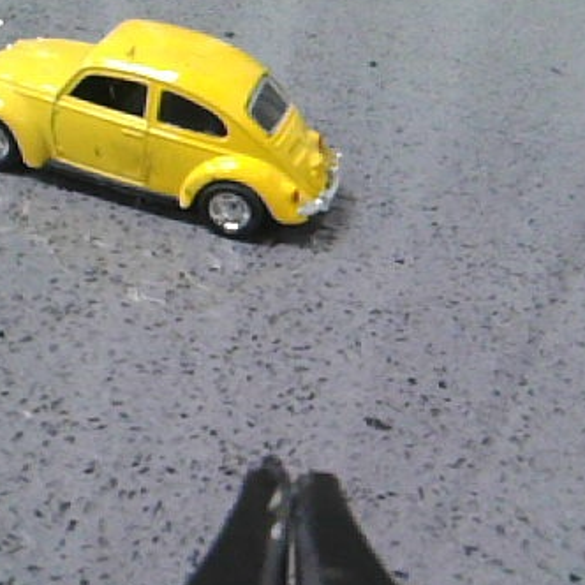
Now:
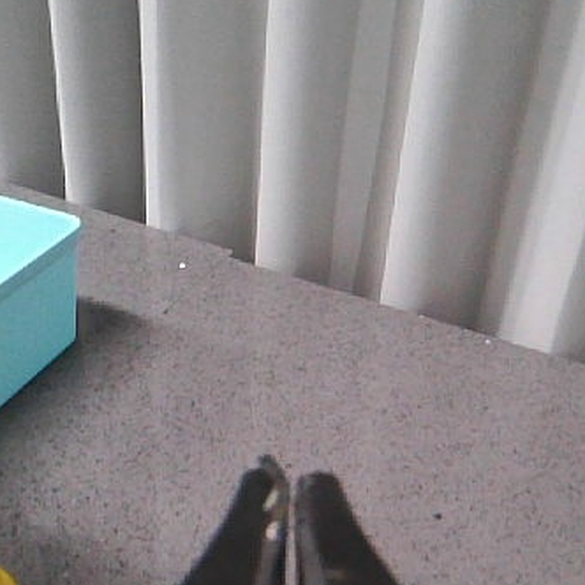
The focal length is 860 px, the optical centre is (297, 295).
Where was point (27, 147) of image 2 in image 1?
out of view
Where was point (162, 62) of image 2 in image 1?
out of view
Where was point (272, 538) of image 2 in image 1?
on the gripper
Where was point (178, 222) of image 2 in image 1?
out of view
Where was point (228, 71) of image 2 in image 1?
out of view
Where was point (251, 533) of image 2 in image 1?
on the gripper
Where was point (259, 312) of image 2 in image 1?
out of view
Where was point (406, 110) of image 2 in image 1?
out of view
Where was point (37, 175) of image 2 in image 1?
out of view
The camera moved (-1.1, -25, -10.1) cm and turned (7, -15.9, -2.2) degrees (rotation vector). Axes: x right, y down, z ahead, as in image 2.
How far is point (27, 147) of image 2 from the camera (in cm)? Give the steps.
Same point in image 1: out of view, so can't triangulate
Depth by eye ≈ 87.1 cm
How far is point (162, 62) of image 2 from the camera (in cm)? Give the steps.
Same point in image 1: out of view, so can't triangulate
Depth by eye ≈ 70.7 cm
